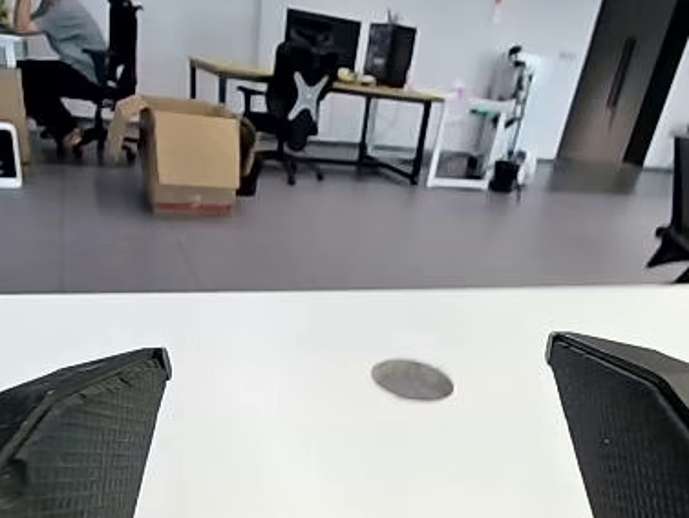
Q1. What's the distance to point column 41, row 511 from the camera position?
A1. 5.7 centimetres

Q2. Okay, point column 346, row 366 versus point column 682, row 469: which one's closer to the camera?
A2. point column 682, row 469

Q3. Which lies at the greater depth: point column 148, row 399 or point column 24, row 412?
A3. point column 148, row 399

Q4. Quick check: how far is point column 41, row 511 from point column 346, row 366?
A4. 33.9 centimetres

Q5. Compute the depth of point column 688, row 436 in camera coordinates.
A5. 6.3 centimetres

